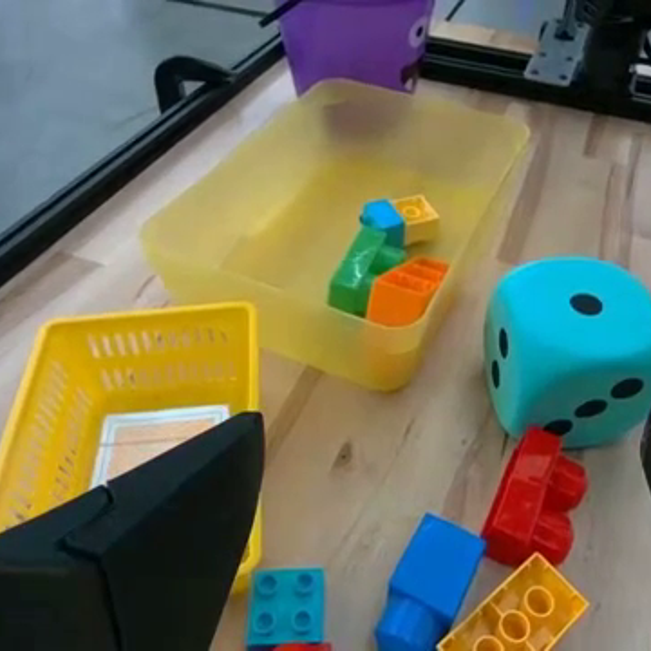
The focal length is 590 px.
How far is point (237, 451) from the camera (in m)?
0.092
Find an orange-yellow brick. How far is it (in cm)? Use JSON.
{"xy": [534, 606], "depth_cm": 26.5}
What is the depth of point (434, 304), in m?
0.327
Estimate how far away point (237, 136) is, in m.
0.562
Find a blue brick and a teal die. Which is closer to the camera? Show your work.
Blue brick: pixel (438, 563), depth ≈ 25.8 cm
Teal die: pixel (574, 322), depth ≈ 29.5 cm
Comparison: 25.8 < 29.5
Closer: blue brick
